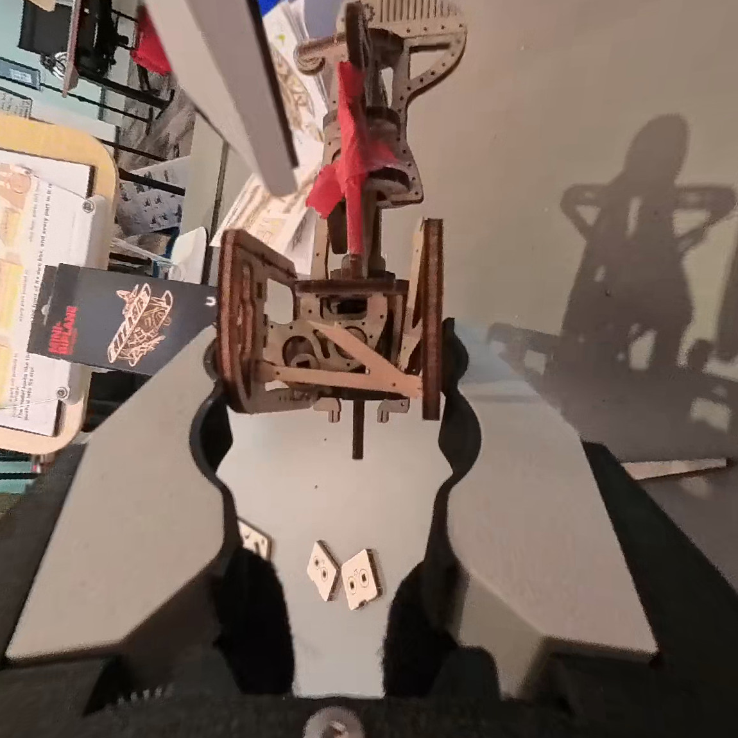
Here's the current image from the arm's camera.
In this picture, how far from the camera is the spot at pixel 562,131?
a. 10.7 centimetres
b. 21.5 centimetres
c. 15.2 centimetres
b
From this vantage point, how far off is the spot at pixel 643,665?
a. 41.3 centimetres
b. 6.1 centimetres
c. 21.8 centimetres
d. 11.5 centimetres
b
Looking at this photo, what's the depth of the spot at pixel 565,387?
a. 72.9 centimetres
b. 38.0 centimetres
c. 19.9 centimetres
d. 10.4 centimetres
c
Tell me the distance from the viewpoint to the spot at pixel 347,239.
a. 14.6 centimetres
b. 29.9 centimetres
a
